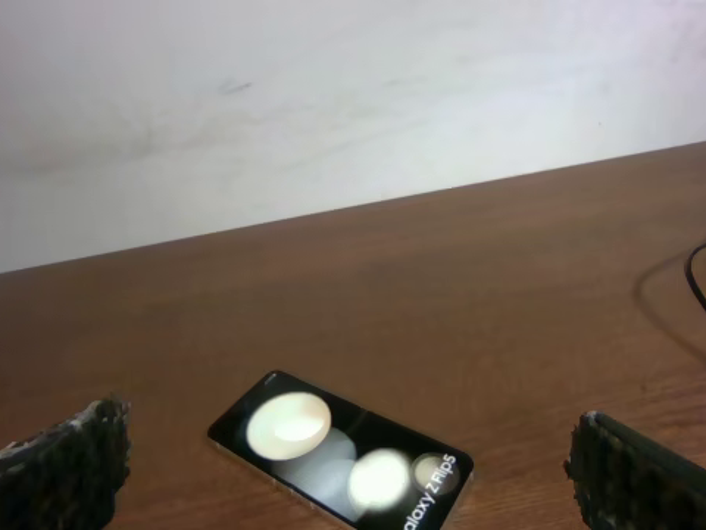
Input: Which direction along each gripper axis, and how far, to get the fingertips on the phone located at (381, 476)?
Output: Right by 1.4 centimetres / down by 15.9 centimetres / forward by 12.4 centimetres.
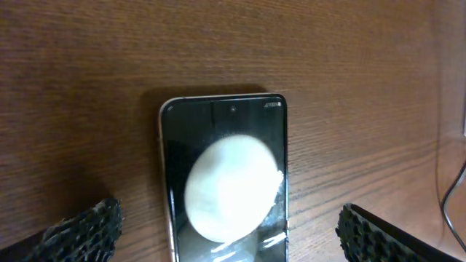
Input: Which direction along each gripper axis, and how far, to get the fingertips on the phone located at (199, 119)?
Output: Left by 1.5 centimetres / up by 2.9 centimetres / forward by 2.9 centimetres.
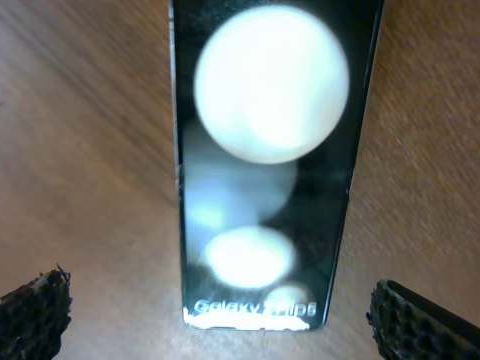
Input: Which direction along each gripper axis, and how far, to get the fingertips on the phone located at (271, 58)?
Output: Right by 1.7 centimetres / up by 6.0 centimetres / forward by 5.4 centimetres.
